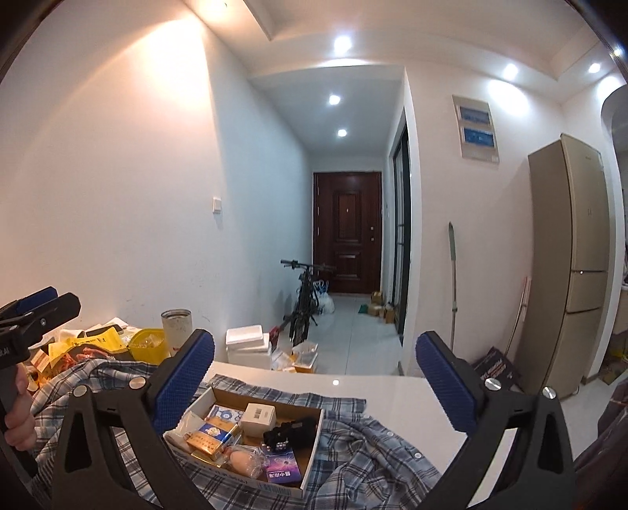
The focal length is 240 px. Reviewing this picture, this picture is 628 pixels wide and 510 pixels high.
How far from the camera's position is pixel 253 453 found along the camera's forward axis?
0.254 metres

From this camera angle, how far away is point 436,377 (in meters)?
0.082

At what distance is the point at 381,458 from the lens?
0.872 ft

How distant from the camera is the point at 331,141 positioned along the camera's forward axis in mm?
3242

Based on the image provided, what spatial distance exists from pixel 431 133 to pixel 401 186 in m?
1.358

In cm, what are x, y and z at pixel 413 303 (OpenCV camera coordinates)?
(68.7, 28.1, 153.2)

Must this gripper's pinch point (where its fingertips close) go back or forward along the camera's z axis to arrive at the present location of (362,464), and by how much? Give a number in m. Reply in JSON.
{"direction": "forward", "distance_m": 0.134}

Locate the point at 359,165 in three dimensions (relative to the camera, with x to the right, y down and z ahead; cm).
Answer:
(80.9, -168.5, 391.4)

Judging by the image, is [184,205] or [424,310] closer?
[184,205]

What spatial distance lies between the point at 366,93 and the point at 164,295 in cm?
225.0

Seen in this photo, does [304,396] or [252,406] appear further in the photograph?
[304,396]

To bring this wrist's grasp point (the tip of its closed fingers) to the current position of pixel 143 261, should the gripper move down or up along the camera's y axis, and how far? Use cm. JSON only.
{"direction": "up", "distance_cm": 4.1}

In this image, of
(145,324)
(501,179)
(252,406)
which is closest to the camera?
(252,406)

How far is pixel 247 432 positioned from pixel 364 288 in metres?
3.944

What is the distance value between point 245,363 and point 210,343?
1.532 meters

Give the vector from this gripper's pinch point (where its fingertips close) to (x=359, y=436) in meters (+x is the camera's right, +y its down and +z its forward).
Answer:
(0.078, 0.257, 0.193)

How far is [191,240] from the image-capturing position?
3.863 feet

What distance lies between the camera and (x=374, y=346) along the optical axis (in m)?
2.241

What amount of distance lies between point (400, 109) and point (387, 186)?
1.755 metres

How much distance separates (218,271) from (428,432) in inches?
55.39

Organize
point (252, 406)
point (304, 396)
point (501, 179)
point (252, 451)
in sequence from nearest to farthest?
point (252, 451)
point (252, 406)
point (304, 396)
point (501, 179)

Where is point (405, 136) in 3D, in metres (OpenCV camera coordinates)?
(0.958, -1.301, 2.129)

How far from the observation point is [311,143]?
10.869 ft

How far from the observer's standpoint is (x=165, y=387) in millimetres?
65

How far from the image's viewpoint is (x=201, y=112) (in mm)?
1078

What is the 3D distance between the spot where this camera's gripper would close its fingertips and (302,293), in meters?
2.462

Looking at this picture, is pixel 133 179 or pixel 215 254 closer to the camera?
pixel 133 179
